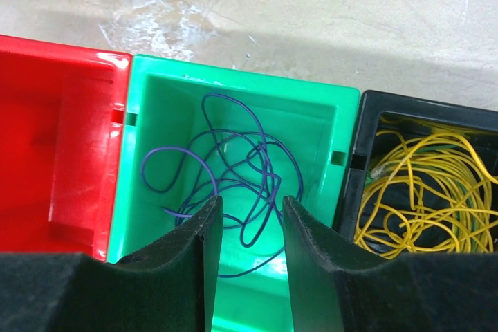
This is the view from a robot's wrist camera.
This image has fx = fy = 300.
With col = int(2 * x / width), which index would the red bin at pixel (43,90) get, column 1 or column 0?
column 0
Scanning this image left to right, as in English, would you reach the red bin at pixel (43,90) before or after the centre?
before
